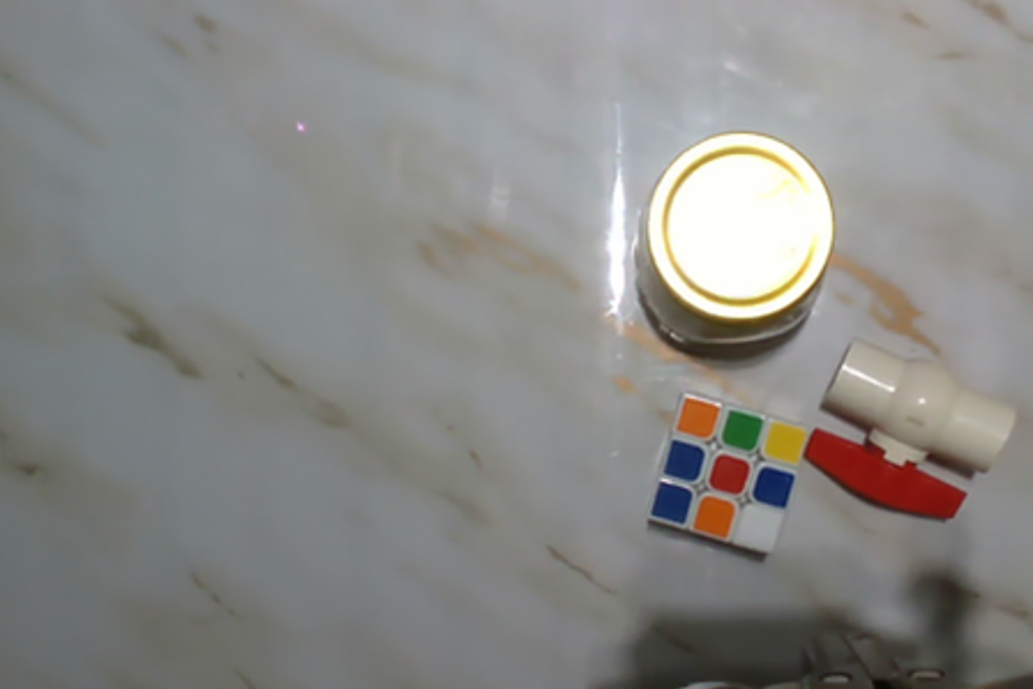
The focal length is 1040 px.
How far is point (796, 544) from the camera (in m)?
0.480
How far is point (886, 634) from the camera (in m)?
0.480
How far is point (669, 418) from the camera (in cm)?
47.9
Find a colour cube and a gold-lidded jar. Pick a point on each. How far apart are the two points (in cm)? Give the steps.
Colour cube: pixel (734, 450), depth ≈ 42.6 cm
Gold-lidded jar: pixel (734, 245), depth ≈ 39.3 cm
Difference across the image ≈ 7.8 cm
Depth difference = 42.6 - 39.3 = 3.3 cm
Total distance = √(difference across the image² + depth difference²) = √(7.8² + 3.3²) = 8.5 cm
